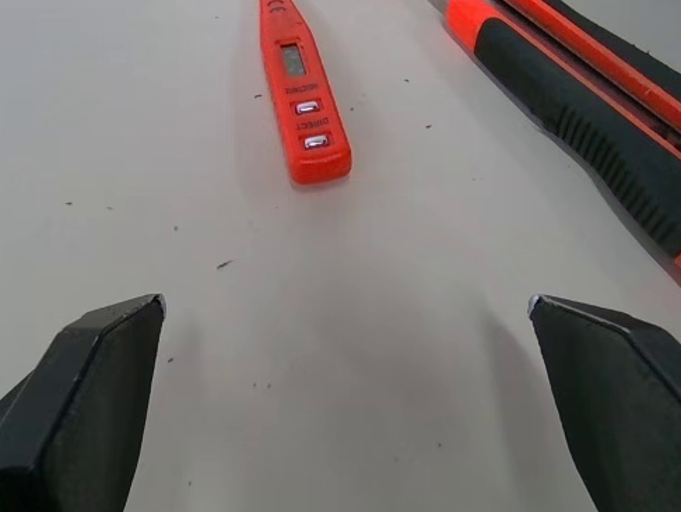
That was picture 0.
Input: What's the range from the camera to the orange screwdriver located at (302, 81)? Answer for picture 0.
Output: ~158mm
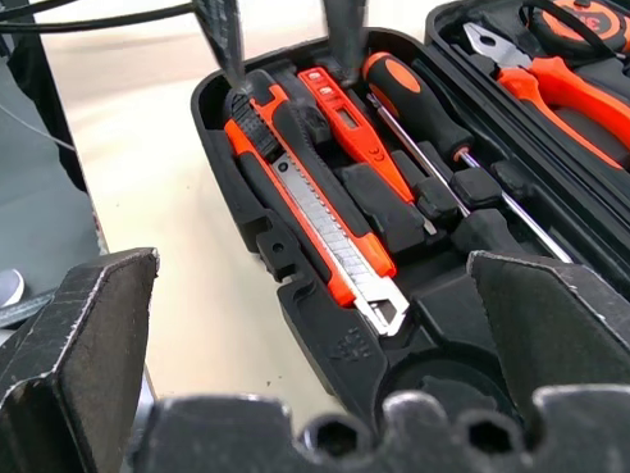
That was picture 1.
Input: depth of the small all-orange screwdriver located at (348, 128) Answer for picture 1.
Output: ~263mm
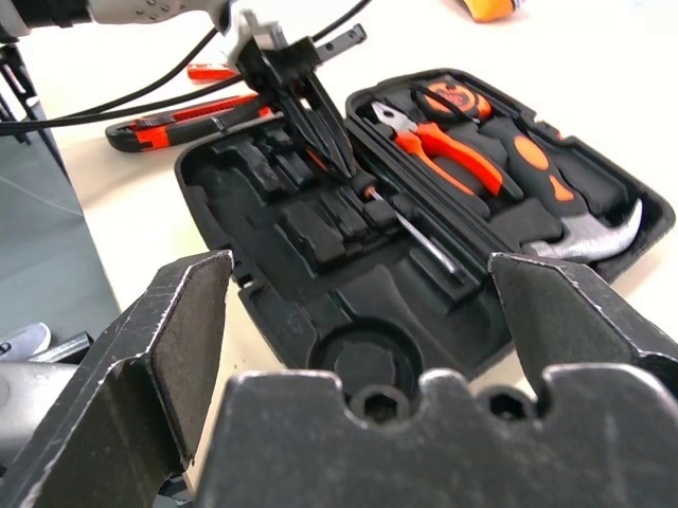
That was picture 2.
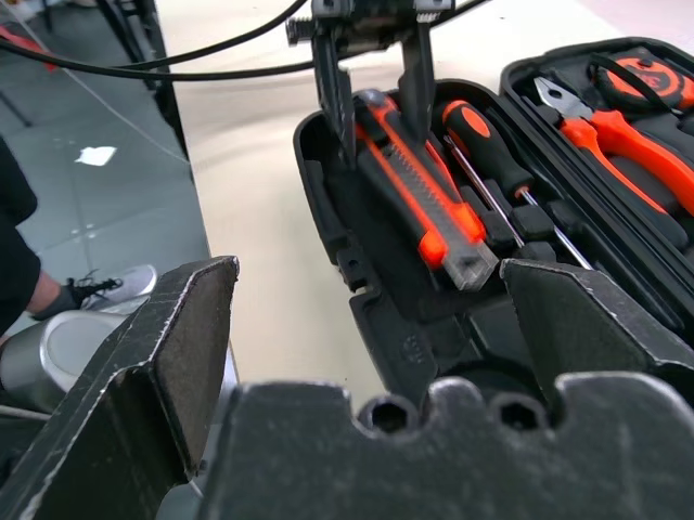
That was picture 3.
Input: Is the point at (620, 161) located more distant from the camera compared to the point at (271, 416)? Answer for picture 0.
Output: Yes
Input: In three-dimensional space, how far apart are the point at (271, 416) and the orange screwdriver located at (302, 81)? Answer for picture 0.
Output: ~94mm
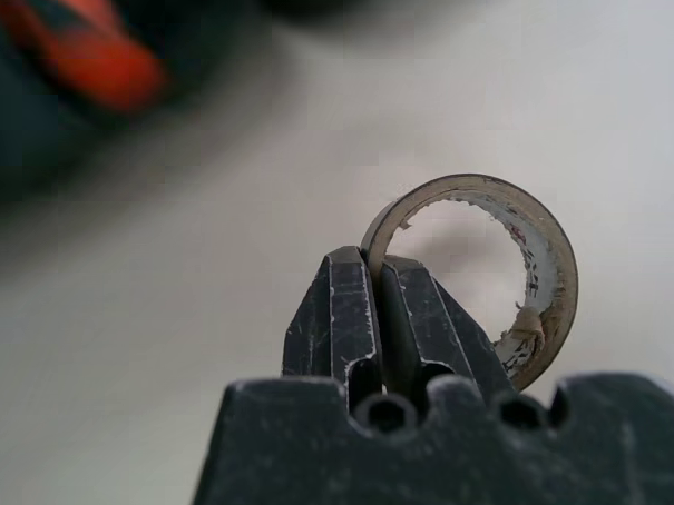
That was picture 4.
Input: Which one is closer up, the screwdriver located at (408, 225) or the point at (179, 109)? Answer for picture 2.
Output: The screwdriver located at (408, 225)
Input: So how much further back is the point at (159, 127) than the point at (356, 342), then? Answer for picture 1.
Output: ~94mm
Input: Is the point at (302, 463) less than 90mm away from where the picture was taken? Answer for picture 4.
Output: Yes
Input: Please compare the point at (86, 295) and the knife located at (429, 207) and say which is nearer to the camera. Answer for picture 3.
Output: The knife located at (429, 207)
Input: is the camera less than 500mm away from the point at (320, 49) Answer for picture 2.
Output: Yes
